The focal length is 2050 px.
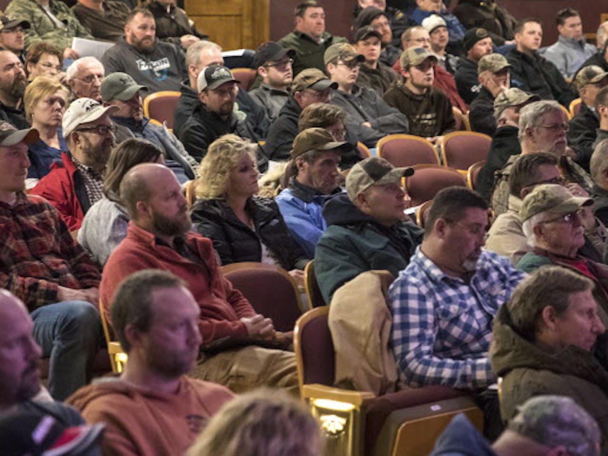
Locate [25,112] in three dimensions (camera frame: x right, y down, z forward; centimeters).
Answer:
(-130, -54, 955)

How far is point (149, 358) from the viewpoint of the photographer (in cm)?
411

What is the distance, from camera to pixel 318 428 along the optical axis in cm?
297

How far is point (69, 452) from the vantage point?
279cm

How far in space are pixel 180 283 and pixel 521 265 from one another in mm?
2482

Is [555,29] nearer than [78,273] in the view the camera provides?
No

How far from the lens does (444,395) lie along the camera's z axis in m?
5.46

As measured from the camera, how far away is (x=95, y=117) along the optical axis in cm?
774

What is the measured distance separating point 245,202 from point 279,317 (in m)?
0.93

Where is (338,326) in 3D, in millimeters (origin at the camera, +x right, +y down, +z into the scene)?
(92, 263, 5504)

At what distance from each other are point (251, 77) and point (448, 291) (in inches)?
290

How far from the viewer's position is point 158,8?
45.9ft

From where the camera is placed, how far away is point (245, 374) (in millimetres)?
5790

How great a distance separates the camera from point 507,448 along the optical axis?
3.35 meters

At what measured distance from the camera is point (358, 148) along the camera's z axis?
10.3 metres

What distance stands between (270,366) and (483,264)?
28.8 inches

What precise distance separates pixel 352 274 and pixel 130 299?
7.14ft

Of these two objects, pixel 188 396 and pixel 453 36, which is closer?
pixel 188 396

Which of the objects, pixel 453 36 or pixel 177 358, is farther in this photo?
pixel 453 36

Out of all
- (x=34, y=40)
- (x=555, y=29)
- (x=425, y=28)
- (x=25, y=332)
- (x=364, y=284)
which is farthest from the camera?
(x=555, y=29)

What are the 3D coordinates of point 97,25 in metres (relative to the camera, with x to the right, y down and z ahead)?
(-1.37, -1.34, 13.53)

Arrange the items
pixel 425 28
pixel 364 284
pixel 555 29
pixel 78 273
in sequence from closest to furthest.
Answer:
pixel 364 284 → pixel 78 273 → pixel 425 28 → pixel 555 29

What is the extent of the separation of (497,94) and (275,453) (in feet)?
32.7
